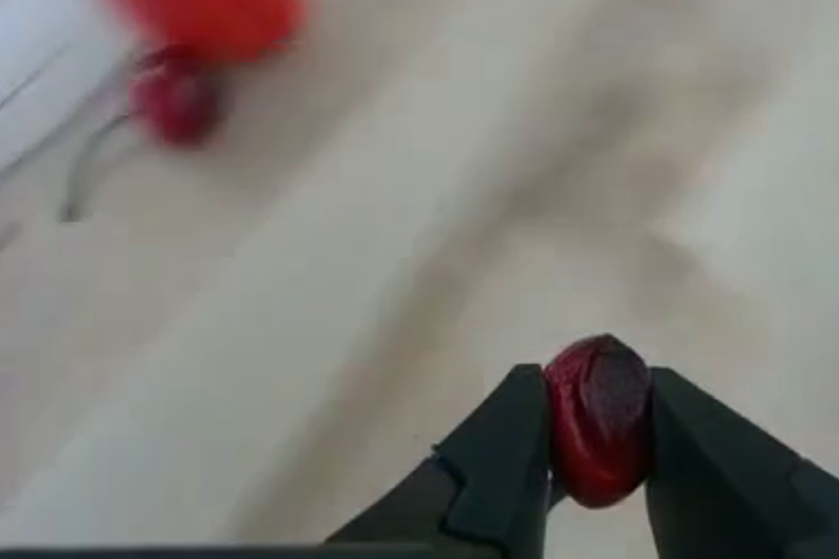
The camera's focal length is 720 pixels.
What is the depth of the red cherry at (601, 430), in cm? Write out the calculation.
Real size: about 2.3 cm
Endpoints: (595, 338), (607, 504)
Apparent size = sqrt((607 - 595)^2 + (504 - 338)^2) = 166 px
Distance = focal length * real size / apparent size = 720 * 2.3 / 166 = 10.0 cm
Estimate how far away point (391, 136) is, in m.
0.192
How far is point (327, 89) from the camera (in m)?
0.191
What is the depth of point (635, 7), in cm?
20.9
